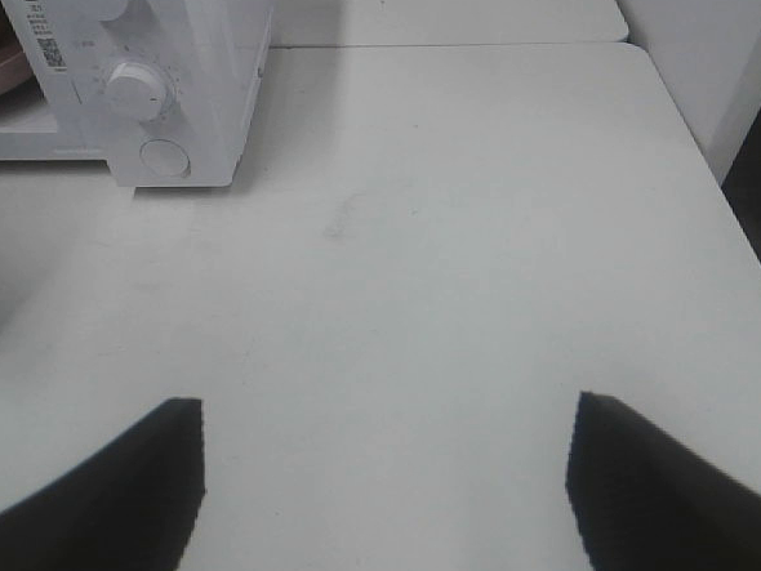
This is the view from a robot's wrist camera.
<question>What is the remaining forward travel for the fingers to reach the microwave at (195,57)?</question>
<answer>Close to 36.1 centimetres.</answer>
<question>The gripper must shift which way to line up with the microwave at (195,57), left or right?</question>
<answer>Left, I think.</answer>
